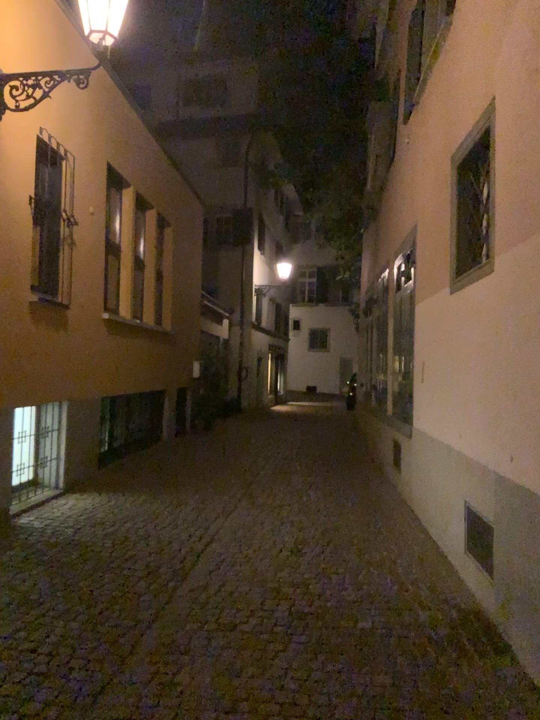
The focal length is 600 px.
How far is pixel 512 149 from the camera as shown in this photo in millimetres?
3428

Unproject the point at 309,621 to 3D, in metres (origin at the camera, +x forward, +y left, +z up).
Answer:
(3.55, -0.24, -1.59)

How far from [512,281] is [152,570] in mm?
3108

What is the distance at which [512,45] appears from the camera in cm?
340

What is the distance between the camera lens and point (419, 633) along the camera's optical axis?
339cm

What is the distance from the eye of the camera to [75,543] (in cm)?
481

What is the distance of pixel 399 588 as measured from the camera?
4.07 metres

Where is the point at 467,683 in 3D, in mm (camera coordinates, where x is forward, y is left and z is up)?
(2863, -941, -1575)

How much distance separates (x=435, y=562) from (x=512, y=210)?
105 inches

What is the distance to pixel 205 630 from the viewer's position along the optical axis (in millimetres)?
3434

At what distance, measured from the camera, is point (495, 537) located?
11.6 ft

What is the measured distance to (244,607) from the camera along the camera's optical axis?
3.75m

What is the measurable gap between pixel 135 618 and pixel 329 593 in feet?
4.13

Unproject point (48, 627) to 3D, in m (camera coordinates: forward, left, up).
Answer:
(3.39, 1.24, -1.55)

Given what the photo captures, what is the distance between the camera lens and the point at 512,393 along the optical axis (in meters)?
3.26
